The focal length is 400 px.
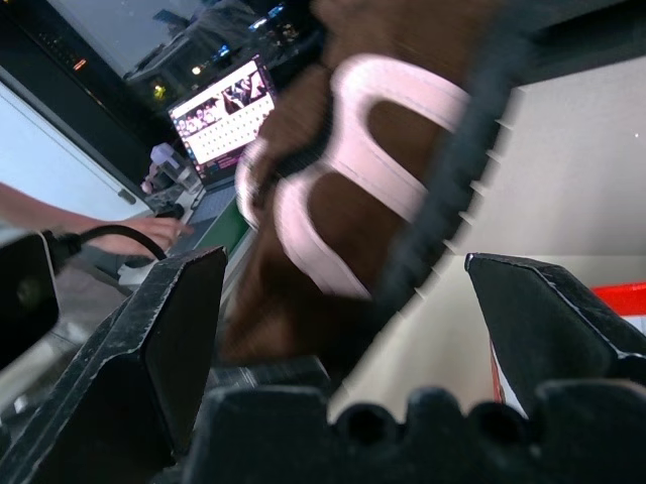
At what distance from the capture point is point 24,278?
0.128m

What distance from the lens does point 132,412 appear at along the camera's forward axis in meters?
0.061

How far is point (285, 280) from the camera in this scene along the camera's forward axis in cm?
11.3

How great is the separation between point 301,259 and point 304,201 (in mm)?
16

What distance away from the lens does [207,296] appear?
0.090 m

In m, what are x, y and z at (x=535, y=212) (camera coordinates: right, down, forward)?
(0.174, -0.023, 0.318)

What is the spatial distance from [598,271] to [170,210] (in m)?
0.926

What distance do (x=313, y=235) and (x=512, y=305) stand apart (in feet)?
0.168

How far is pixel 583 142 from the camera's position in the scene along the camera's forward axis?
33.8 centimetres

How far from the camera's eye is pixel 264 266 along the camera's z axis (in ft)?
0.374

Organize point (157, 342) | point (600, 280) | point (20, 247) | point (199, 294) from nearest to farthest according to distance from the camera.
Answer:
point (157, 342) < point (199, 294) < point (20, 247) < point (600, 280)

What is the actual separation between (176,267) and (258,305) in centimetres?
4.1

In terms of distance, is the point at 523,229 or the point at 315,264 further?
the point at 523,229

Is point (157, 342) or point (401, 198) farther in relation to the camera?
point (401, 198)

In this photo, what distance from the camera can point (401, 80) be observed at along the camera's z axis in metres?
0.101

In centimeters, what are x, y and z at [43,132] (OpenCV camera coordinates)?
(-81.8, -32.3, 118.1)

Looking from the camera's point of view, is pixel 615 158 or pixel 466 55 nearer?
pixel 466 55

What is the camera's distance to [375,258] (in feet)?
0.359

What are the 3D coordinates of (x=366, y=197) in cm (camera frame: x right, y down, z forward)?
(1.3, -1.2, 10.7)

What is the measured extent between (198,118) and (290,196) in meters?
0.777

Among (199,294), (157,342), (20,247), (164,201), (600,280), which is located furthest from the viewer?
(164,201)

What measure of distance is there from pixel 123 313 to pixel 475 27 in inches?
3.91

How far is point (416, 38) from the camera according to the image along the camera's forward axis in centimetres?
9.9
